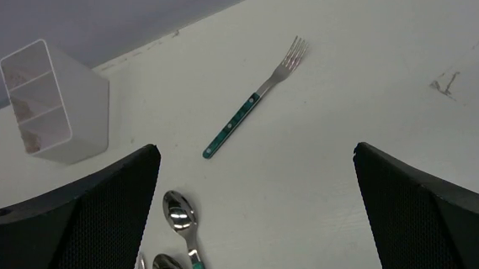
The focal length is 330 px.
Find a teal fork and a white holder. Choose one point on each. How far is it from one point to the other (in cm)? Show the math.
Teal fork: pixel (288, 65), depth ≈ 47.5 cm
White holder: pixel (43, 80), depth ≈ 50.4 cm
Offset across the image ≈ 37.4 cm
Depth offset = 50.4 - 47.5 = 2.9 cm
Total distance = √(offset across the image² + depth offset²) = √(37.4² + 2.9²) = 37.5 cm
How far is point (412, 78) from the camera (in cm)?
40.5
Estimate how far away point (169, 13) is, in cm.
60.4
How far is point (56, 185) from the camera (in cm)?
55.5
